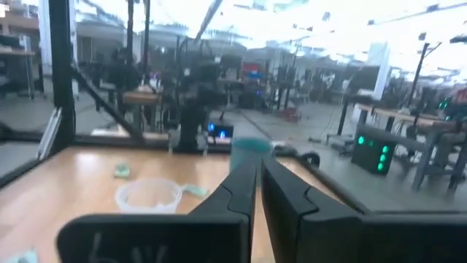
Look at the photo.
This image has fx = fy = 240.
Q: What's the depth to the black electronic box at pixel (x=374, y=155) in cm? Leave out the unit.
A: 324.1
